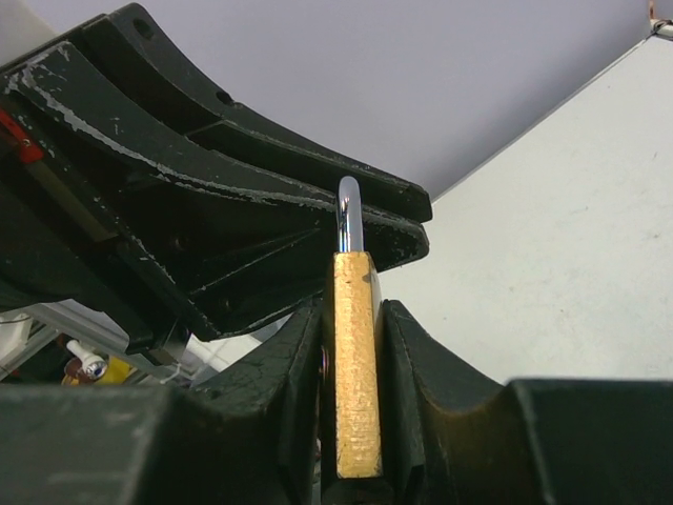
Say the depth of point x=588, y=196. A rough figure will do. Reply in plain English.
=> The camera depth at point x=588, y=196 is 60 centimetres.
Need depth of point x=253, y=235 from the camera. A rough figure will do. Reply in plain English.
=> Point x=253, y=235 has a depth from the camera of 14 centimetres.
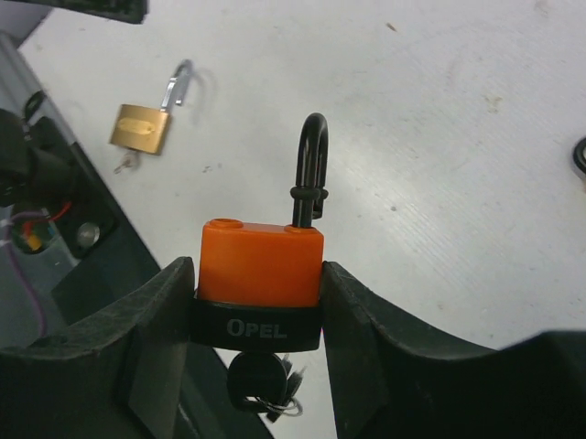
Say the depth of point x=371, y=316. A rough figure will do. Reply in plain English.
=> The camera depth at point x=371, y=316 is 9 centimetres.
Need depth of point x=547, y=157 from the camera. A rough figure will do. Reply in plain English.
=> Point x=547, y=157 has a depth from the camera of 35 centimetres.
